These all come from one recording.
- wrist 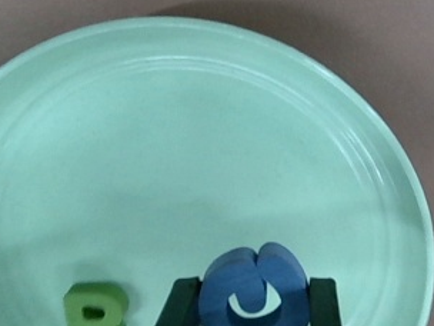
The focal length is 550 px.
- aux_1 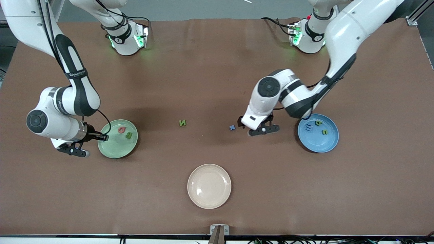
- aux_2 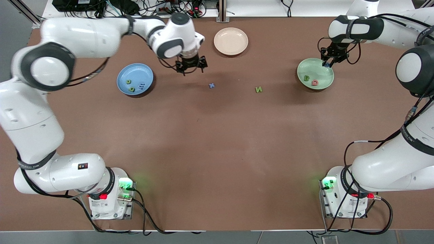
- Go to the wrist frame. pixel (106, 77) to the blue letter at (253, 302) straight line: 106 mm.
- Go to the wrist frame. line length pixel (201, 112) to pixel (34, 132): 66 mm.
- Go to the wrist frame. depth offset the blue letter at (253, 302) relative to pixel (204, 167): -71 mm.
